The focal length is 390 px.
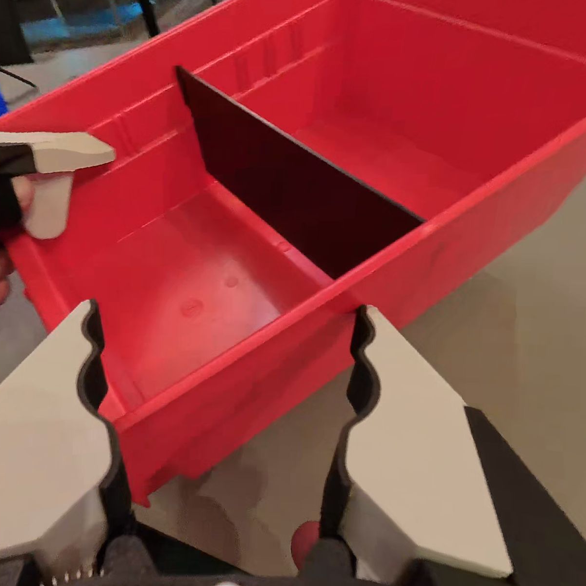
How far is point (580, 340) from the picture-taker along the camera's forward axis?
0.839ft

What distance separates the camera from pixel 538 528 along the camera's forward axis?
67mm

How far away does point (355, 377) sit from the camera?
0.353ft

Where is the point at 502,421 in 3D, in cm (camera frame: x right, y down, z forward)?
(10.7, 7.2, 22.4)

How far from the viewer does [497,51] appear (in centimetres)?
25.0

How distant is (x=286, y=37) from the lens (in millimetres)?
293

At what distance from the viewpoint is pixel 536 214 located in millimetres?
214

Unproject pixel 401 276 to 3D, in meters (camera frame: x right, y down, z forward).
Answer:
(0.036, -0.003, 0.153)

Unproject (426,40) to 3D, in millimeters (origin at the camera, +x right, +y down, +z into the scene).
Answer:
(74, -147, 277)

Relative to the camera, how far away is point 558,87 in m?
0.235

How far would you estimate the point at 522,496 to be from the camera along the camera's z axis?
7.2 centimetres

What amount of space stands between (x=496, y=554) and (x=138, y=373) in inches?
7.74

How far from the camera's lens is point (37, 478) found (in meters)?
0.059
